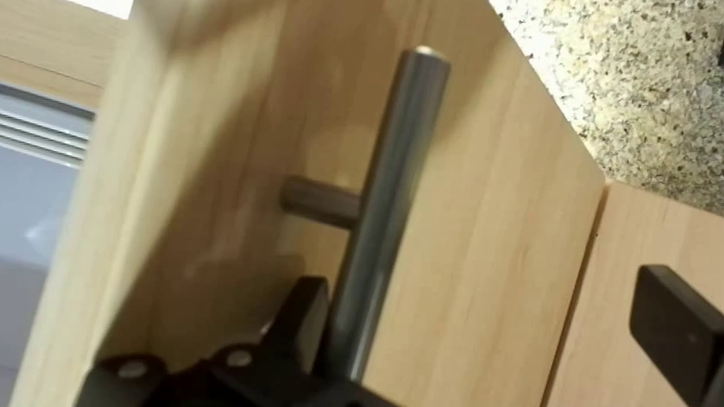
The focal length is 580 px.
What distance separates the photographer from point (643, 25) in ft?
2.518

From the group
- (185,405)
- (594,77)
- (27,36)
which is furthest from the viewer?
(594,77)

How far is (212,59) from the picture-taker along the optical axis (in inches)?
4.53

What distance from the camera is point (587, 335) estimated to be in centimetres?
43.2

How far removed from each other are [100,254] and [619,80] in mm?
783

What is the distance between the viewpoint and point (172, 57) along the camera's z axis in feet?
0.353

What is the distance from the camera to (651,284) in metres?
0.150

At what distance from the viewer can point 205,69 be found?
11.4 cm

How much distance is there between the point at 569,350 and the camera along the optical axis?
0.430 metres

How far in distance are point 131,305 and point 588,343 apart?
39.8 centimetres

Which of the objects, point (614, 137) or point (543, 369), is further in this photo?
point (614, 137)

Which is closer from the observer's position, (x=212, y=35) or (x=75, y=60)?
(x=212, y=35)

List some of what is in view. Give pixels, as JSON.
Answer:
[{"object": "door", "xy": [486, 238]}]

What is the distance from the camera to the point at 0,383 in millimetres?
626

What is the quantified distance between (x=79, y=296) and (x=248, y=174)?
4.2 centimetres

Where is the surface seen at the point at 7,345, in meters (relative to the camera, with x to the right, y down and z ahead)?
(-0.407, 0.164, 0.664)

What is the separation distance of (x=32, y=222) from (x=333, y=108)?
63.1cm

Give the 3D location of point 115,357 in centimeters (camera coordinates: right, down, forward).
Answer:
(-4.8, 3.0, 11.1)
